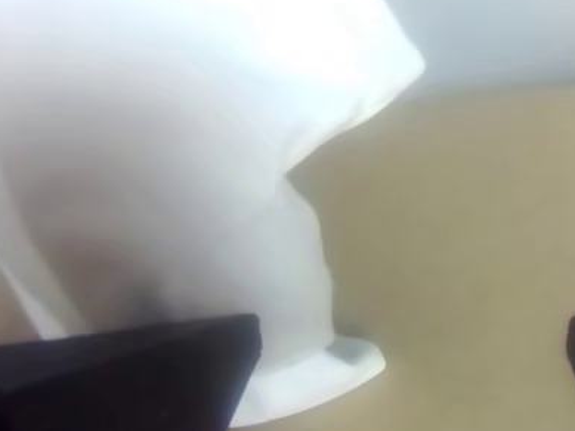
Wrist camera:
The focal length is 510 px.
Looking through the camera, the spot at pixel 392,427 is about 24.6 centimetres away.
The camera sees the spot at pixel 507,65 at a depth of 53.9 centimetres.
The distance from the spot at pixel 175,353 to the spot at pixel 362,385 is 21.7 centimetres.
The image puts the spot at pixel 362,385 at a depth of 27.6 centimetres.
